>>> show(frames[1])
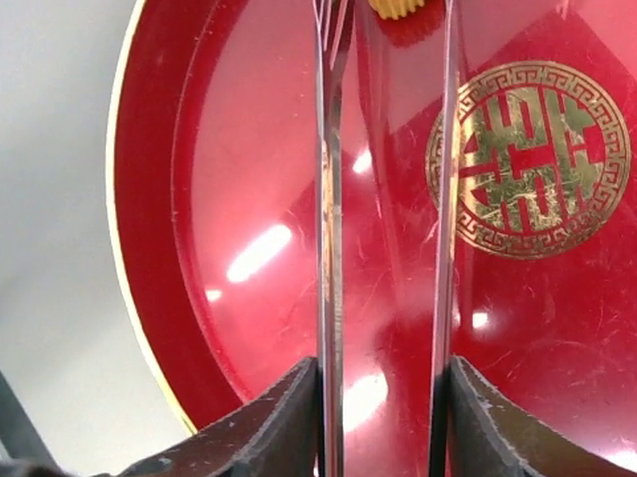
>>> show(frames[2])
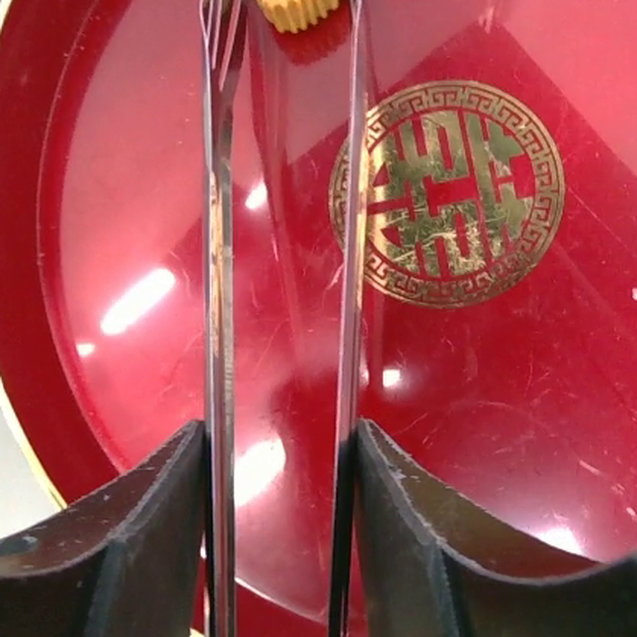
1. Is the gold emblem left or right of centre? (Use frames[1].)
right
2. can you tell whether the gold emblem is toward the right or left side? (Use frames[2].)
right
